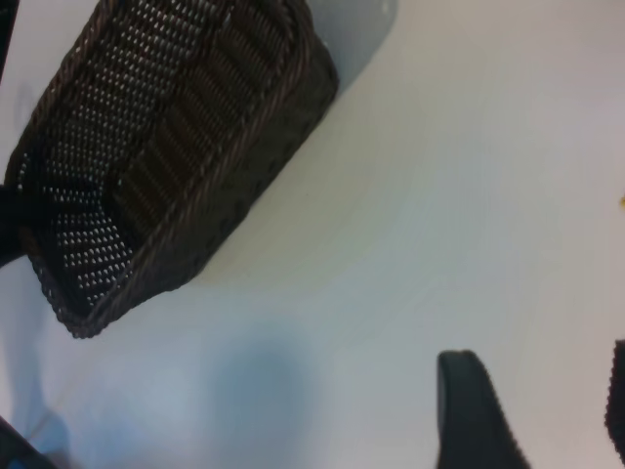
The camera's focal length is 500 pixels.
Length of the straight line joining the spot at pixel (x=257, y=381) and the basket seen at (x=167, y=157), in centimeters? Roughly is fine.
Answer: About 22 cm.
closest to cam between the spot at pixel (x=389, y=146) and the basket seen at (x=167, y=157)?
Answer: The spot at pixel (x=389, y=146).
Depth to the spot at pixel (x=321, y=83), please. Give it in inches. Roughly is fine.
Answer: About 14 in.
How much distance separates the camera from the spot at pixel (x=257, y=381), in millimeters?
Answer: About 403 mm.
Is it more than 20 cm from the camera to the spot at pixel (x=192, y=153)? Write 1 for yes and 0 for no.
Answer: 1
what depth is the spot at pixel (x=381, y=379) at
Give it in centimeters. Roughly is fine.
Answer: About 34 cm.
